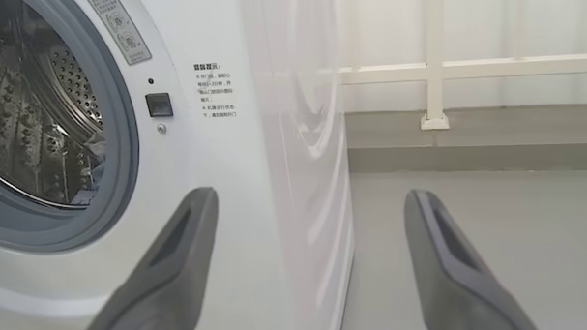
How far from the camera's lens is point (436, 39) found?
122.7 centimetres

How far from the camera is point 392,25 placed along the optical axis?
133.1cm

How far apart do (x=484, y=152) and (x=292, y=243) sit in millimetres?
849

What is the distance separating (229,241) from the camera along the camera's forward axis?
452 mm

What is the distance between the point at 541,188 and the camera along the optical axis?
108.7 centimetres

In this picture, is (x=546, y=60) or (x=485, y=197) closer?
(x=485, y=197)

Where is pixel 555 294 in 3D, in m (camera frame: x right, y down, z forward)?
(0.433, 0.216, 0.787)

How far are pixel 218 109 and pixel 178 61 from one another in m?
0.05

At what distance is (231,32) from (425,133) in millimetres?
992

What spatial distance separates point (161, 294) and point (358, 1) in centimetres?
134.9

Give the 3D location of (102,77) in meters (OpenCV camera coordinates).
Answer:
(-0.171, -0.078, 0.423)

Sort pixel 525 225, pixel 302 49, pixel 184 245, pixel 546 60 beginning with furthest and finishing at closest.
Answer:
pixel 546 60 > pixel 525 225 > pixel 302 49 > pixel 184 245

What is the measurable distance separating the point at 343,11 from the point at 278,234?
40.49 inches

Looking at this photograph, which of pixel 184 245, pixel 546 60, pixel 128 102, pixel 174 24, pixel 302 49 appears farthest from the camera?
pixel 546 60

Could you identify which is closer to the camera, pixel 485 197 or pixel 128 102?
pixel 128 102

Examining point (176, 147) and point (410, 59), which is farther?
point (410, 59)

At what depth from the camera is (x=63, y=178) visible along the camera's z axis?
2.496 ft

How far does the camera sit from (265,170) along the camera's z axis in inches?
16.22

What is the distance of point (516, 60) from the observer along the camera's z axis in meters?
1.24

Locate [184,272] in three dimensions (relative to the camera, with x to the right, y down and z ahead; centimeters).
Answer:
(-2.0, 1.9, 8.6)

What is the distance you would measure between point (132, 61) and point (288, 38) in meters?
0.15

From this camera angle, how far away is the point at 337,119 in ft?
2.49

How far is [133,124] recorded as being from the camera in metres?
0.44
